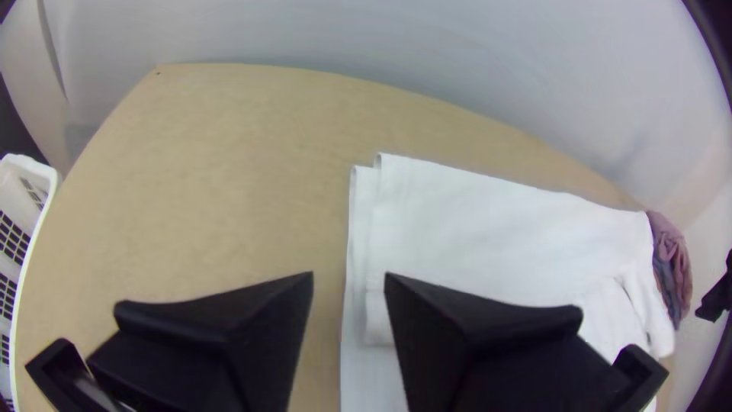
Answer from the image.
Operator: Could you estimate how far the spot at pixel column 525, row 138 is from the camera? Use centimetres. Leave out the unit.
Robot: 30.9
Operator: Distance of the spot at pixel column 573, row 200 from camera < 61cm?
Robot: yep
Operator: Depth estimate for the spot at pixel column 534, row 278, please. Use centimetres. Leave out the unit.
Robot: 18.6
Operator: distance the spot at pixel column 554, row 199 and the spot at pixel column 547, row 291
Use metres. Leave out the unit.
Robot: 0.122
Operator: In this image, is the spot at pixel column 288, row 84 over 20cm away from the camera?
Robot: yep
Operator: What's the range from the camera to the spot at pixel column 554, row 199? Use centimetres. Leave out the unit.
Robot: 24.0
